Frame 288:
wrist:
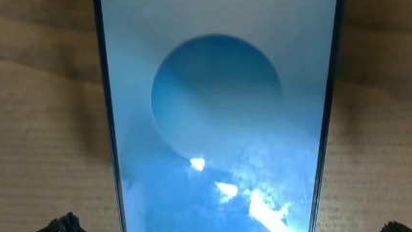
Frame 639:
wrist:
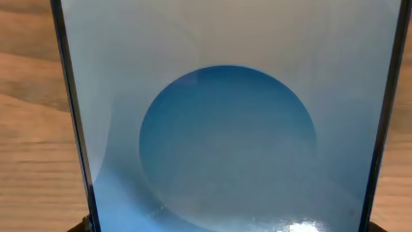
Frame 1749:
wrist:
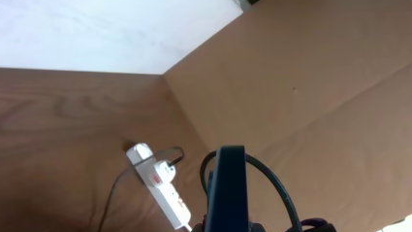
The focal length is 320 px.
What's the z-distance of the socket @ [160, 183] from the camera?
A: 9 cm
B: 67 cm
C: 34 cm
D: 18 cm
B
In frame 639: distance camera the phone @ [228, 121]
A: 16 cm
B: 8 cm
B
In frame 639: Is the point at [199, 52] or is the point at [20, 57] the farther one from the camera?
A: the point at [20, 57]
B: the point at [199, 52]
A
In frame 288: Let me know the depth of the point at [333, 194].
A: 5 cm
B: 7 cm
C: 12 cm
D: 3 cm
C
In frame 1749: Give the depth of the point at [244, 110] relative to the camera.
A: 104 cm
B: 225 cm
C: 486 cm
A
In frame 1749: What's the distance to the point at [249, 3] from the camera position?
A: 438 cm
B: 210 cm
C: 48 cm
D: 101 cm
D
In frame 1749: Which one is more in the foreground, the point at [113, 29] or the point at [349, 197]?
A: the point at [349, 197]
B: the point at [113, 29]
B
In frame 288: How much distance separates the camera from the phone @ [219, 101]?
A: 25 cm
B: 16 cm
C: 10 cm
C
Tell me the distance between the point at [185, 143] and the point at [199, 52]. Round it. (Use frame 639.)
2 cm.
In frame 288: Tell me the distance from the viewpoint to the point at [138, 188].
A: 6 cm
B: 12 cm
B
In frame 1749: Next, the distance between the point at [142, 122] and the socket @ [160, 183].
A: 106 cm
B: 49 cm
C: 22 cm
C
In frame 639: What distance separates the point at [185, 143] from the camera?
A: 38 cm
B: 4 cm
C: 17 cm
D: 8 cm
D
